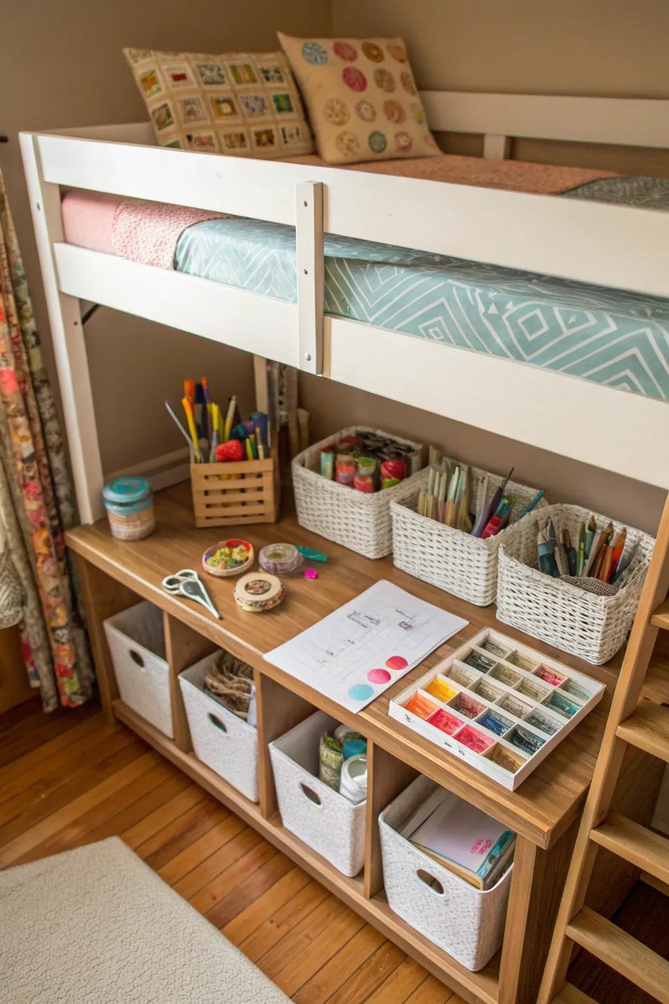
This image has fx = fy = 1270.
In the real world, how long is the white paint palette tray at (496, 706)? Roughly is fine. Say it as you would aloud.
=> one foot
How far away from the viewer does the wicker basket with craft supplies at (575, 595) sit? Roughly is fine. Say it as you would aloud.
=> seven feet
I need the length of the white woven storage bin at (433, 906). Roughly is fine. Say it as you would aloud.
=> one foot
Is the white woven storage bin at (433, 906)'s width bigger than 0.3 feet? Reply YES or NO.
=> YES
Determine whether the wicker basket with craft supplies at (575, 595) is narrower than 0.48 feet. Reply YES or NO.
=> NO
